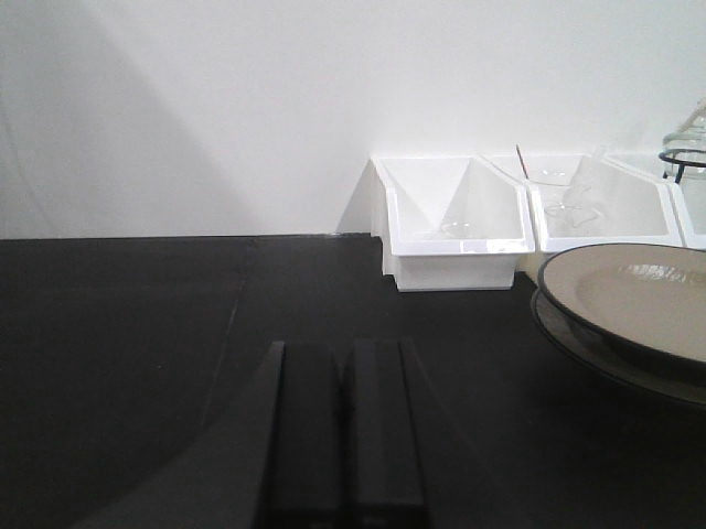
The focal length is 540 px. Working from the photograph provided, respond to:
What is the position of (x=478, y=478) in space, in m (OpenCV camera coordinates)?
(0.019, 0.033, 0.075)

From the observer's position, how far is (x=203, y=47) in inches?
28.36

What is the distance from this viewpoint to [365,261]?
703mm

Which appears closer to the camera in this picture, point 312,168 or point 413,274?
point 413,274

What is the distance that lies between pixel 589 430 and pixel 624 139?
0.529 meters

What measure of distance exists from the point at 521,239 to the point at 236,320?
12.32 inches

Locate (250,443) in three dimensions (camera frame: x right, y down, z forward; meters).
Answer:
(-0.013, 0.030, 0.080)

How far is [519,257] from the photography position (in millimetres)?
603

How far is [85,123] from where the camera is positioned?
74.6 cm

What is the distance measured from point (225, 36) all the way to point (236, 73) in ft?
0.153

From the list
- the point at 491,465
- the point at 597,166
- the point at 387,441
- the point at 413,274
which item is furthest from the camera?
the point at 597,166

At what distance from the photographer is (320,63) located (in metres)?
0.733

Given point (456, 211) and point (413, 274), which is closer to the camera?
point (413, 274)

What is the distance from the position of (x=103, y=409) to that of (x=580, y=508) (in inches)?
13.59

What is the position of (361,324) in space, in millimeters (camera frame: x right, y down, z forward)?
(21, 85, 548)

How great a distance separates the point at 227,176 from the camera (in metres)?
0.780

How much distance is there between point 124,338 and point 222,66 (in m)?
0.388

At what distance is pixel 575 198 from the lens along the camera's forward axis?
77.3 cm

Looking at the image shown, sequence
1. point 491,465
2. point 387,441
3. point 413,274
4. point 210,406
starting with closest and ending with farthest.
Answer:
point 387,441 → point 491,465 → point 210,406 → point 413,274

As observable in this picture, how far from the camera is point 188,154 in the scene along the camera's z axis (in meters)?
0.767

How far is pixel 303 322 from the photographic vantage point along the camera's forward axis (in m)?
0.554

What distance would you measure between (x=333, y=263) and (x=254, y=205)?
0.174m

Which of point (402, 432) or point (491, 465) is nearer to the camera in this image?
point (402, 432)
